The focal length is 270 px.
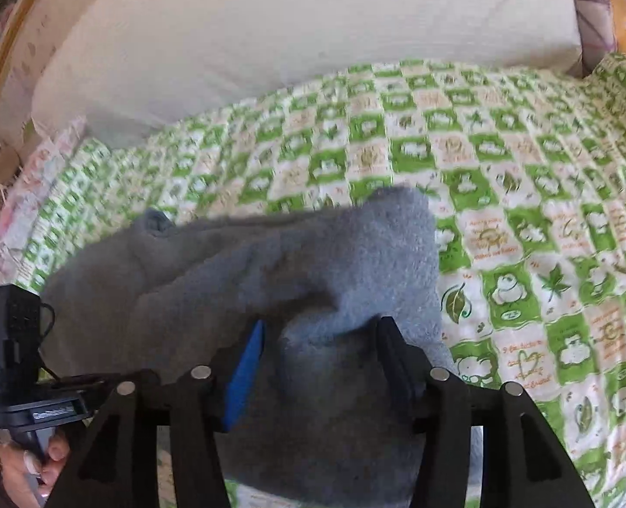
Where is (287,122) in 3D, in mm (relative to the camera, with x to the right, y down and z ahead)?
(-33, -165, 304)

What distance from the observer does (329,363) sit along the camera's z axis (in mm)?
115

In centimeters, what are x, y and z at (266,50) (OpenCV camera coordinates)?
(-8.4, -35.8, 36.5)

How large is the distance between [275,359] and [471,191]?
0.601ft

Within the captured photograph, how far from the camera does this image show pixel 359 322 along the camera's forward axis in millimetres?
120

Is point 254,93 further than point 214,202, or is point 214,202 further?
point 254,93

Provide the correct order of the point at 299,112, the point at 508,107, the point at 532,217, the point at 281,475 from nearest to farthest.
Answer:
the point at 281,475
the point at 532,217
the point at 508,107
the point at 299,112

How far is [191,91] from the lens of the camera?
1.400 ft

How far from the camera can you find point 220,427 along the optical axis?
62 millimetres

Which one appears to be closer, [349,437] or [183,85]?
[349,437]

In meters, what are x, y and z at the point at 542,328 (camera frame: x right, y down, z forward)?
(0.141, 0.047, 0.114)

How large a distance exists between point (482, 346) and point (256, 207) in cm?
22.1

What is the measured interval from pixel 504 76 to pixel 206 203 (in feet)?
1.47

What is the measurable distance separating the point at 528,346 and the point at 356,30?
1.582 feet

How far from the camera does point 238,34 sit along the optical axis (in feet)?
1.10

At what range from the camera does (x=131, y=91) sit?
15.74 inches

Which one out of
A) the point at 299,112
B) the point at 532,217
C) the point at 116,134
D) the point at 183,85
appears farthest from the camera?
the point at 116,134

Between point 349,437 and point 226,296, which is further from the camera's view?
point 226,296

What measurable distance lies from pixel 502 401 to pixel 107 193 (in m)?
0.59

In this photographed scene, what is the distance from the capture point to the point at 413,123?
0.23 meters

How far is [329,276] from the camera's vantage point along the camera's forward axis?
126 mm

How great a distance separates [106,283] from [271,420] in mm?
232

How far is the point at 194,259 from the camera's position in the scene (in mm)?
198
